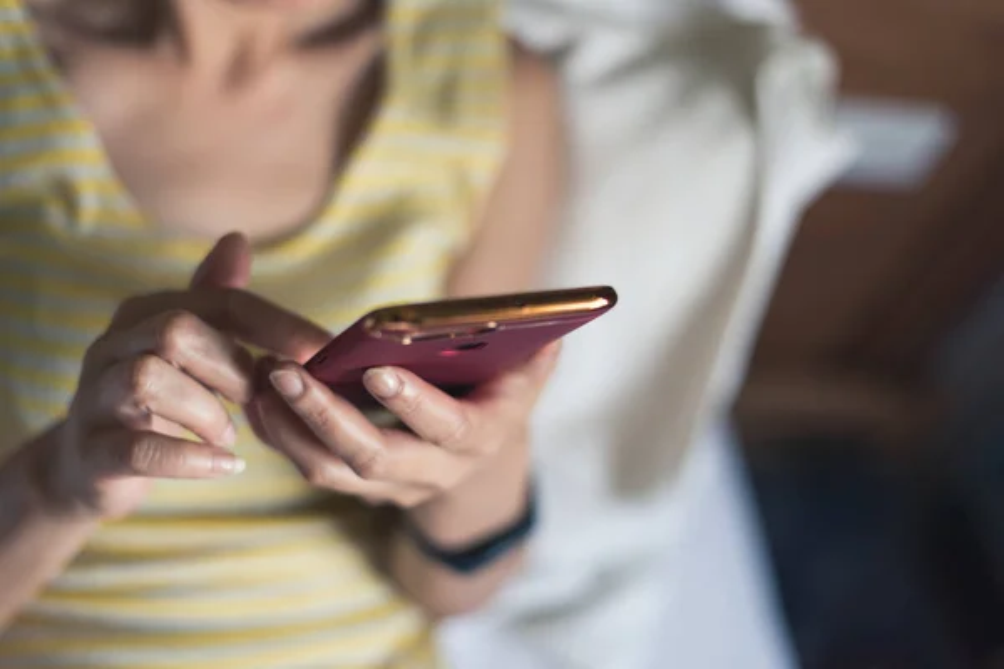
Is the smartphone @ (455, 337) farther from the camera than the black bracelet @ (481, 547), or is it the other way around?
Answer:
The black bracelet
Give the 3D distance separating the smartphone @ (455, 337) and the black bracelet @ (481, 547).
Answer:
29.6 cm
